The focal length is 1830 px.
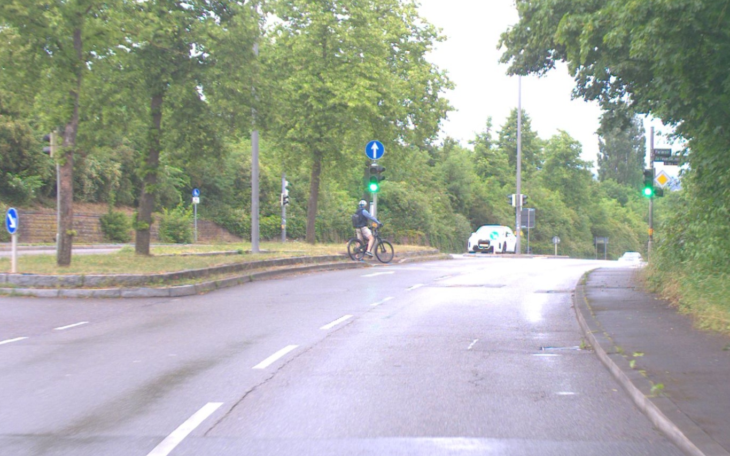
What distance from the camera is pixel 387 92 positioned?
57048 millimetres

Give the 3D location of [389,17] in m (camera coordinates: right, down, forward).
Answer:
(0.90, -7.54, 66.17)

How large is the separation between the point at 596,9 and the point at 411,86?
3316 centimetres

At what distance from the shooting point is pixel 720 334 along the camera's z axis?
20159 mm

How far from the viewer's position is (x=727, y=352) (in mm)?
17713

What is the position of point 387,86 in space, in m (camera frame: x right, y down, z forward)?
(0.72, -4.47, 58.08)

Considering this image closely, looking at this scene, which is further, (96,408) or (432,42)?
(432,42)

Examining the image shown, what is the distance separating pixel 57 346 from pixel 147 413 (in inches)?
254

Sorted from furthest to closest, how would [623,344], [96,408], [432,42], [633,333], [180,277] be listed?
[432,42] > [180,277] > [633,333] > [623,344] > [96,408]

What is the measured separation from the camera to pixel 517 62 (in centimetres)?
3229

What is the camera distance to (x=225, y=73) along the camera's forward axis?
37.5 metres

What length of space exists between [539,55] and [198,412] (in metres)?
18.9

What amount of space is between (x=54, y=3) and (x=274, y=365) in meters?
17.4

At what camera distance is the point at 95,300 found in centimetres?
2822

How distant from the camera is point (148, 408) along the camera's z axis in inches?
552

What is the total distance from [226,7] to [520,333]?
19.1 metres

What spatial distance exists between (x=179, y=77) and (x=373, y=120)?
19.3 m

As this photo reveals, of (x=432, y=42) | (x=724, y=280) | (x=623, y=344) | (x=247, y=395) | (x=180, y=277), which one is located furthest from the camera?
(x=432, y=42)

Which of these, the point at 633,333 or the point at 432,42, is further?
the point at 432,42

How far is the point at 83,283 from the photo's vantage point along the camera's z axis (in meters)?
29.7

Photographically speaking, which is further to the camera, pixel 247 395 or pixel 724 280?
pixel 724 280

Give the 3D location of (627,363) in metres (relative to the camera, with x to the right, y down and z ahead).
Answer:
(2.47, 1.27, 17.24)

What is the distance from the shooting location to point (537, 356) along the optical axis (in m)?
19.1
